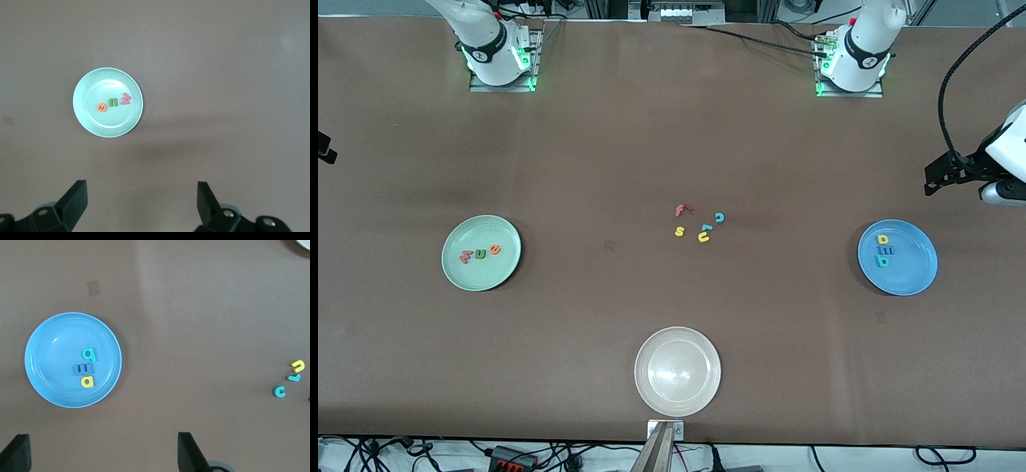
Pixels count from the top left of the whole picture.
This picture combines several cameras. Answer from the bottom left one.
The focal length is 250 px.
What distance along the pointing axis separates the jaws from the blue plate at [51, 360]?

Counting only the direction the gripper points, the blue plate at [51, 360] is ahead of the jaw tips by 36.4 cm.

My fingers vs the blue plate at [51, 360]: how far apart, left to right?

For the fingers to line up with the blue plate at [51, 360], the hand should shift 13.7 cm left.

